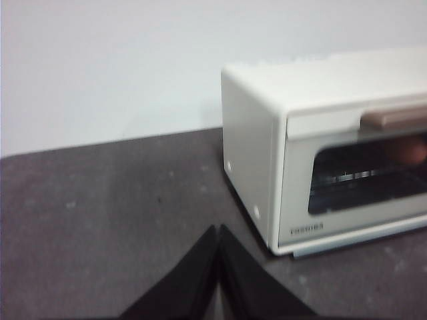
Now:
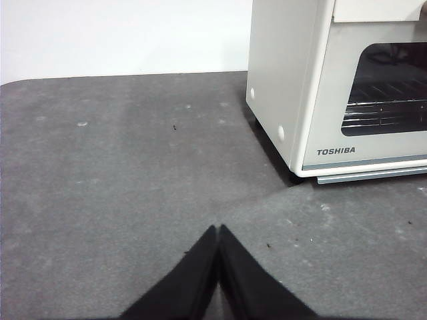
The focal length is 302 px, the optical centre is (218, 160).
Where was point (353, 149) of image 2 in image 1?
[321, 225]
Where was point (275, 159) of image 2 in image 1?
[255, 229]
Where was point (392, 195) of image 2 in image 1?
[362, 259]
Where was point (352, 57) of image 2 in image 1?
[307, 161]
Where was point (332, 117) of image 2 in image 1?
[298, 203]
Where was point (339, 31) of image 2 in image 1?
[293, 143]
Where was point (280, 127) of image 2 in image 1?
[256, 207]
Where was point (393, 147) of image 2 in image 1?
[356, 218]
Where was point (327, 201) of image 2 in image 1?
[305, 273]
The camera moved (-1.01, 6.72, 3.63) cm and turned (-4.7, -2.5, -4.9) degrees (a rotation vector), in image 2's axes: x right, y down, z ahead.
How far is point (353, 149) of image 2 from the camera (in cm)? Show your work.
Same point in image 1: (321, 225)
Lens distortion: small
Without the rotation = (321, 225) rotated by (4.7, 2.5, 4.9) degrees = (329, 209)
Shift in y = 209 − 149 = 60 px
Pixels from centre = 209 − 160 = 49 px
Depth = (focal length × move down − pixels from centre × move ahead) / shift = (302 × 6.72 − 49 × 3.63) / 60 = (2029.44 − 177.87) / 60 = 1851.57 / 60 = 30.9 cm
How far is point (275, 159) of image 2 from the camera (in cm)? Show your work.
Same point in image 1: (255, 229)
Lens distortion: small
Without the rotation = (255, 229) rotated by (4.7, 2.5, 4.9) degrees = (263, 207)
Shift in y = 207 − 159 = 48 px
Pixels from centre = 207 − 160 = 47 px
Depth = (focal length × move down − pixels from centre × move ahead) / shift = (302 × 6.72 − 47 × 3.63) / 48 = (2029.44 − 170.61) / 48 = 1858.83 / 48 = 38.7 cm
